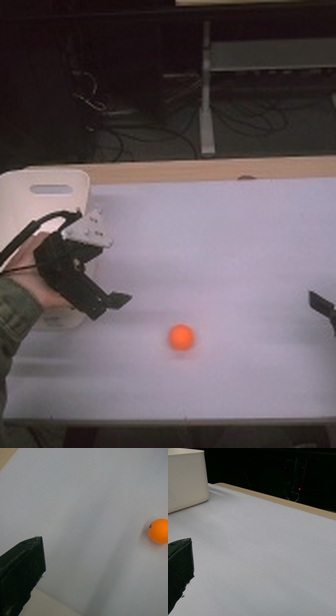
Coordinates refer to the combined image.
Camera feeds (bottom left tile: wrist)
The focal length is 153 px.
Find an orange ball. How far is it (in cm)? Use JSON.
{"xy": [161, 530], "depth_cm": 22.6}
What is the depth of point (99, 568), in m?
0.25
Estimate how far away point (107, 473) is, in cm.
32.1
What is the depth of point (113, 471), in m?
0.32
